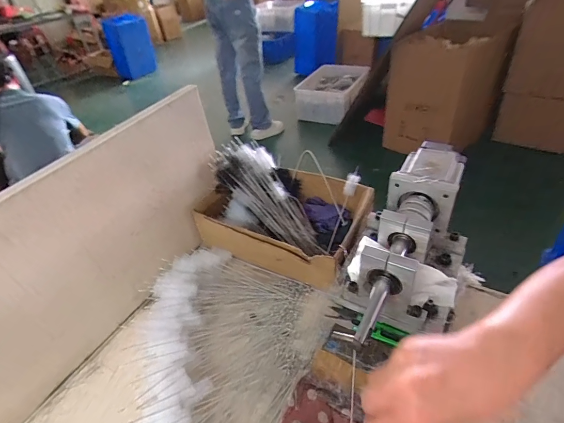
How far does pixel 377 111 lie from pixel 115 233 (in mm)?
2307

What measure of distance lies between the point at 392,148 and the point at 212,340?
2.013m

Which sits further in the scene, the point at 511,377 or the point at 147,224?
the point at 147,224

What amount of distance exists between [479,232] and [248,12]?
73.48 inches

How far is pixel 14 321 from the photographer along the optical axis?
42.0cm

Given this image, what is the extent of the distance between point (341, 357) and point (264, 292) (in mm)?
168

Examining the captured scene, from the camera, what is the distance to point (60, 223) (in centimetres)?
43.6

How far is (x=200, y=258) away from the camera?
1.918 ft

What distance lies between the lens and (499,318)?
28.7 cm

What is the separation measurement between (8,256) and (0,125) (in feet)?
6.252

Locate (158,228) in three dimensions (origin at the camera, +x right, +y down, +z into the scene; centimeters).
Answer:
(-20.3, 2.8, 56.5)

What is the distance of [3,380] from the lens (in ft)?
1.410

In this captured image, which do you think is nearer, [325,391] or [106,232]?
[325,391]

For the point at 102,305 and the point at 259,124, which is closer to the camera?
the point at 102,305

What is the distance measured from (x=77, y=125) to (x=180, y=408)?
218.1 cm

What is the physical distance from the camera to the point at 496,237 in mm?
1895

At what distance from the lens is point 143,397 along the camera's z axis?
42.3 cm

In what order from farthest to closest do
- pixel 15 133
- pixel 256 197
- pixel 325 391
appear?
pixel 15 133, pixel 256 197, pixel 325 391

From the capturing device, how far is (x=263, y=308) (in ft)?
1.769

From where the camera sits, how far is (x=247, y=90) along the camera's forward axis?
248.1cm

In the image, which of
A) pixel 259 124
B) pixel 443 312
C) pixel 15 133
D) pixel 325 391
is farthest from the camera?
pixel 259 124

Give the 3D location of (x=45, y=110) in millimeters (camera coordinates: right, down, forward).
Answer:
(-1334, -570, 1930)

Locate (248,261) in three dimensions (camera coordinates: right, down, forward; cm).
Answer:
(-6.0, 9.0, 61.3)
